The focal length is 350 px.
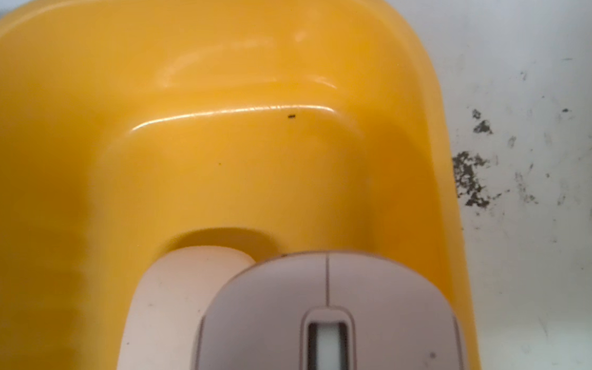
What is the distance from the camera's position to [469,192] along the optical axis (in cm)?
16.4

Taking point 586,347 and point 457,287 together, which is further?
point 586,347

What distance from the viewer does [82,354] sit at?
0.16 m

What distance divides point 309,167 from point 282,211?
2.4 centimetres

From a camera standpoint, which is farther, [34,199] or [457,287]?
[34,199]

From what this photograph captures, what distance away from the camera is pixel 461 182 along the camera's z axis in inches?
6.51

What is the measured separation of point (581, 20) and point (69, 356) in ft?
0.94

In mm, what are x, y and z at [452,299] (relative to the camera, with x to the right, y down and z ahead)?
(44, 30, 93)

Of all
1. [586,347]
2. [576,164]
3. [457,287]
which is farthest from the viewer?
[576,164]

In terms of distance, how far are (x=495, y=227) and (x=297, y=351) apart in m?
0.13

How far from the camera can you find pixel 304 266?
73 mm

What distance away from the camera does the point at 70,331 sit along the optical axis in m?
0.16

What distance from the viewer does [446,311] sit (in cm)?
6.8

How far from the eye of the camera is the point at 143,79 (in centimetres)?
16.2

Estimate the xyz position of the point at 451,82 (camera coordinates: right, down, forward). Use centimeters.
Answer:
(8.0, -4.8, 17.9)

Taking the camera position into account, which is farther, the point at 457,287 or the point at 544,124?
the point at 544,124

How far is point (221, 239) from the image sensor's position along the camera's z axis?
169 mm

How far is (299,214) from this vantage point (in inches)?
6.63

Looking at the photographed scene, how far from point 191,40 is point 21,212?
0.291ft

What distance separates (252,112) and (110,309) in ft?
0.35

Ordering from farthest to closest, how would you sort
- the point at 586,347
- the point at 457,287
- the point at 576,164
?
the point at 576,164
the point at 586,347
the point at 457,287

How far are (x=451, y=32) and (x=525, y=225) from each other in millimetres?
99

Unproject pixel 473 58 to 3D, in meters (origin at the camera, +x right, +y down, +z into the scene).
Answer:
(0.092, -0.060, 0.181)
